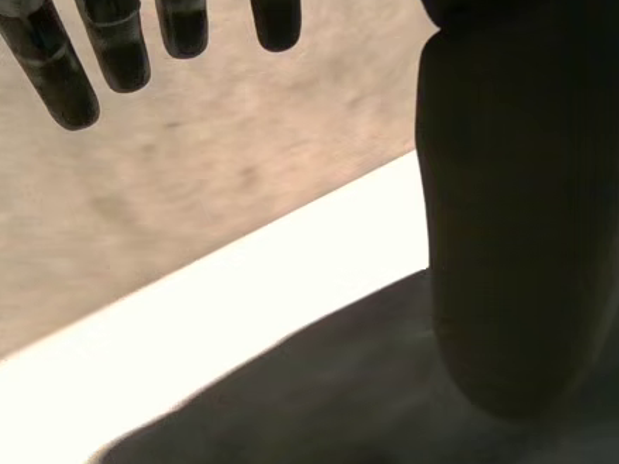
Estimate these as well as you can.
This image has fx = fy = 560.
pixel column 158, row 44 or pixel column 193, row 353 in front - Pixel column 193, row 353
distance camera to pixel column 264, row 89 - 73.1 cm
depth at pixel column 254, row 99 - 72.4 cm
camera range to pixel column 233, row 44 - 69.7 cm
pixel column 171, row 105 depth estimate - 66.2 cm
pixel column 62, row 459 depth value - 37.9 cm
